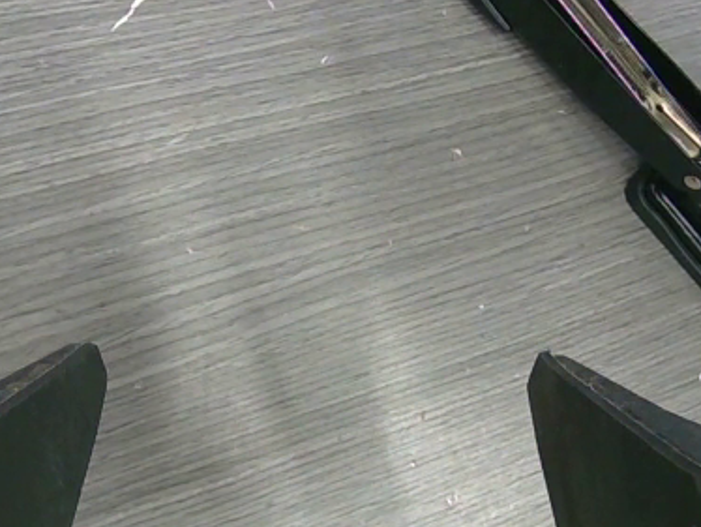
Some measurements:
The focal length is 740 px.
### Could you work out the distance between the stapler at (606,60) and the point at (250,14)? Report lengths in centimeters.
11.7 cm

### I'd like the distance from the camera to the point at (107,407). Report lengths in centimeters.
20.7 cm

### If I'm looking through this camera, how far away is the stapler at (606,60)? Report lengths in centimeters.
24.3 cm

### Let me know the depth of the point at (235,259). Report lengths in centimeters.
22.4 cm

### Which one is more distant from the lens: the point at (589,96) or the point at (113,117)?
The point at (589,96)

### Camera distance of the point at (15,137)? Report lengths in centimeters.
21.1 cm

### Need depth of the point at (250,14) from the camera. Report lengths in centimeters.
23.7 cm

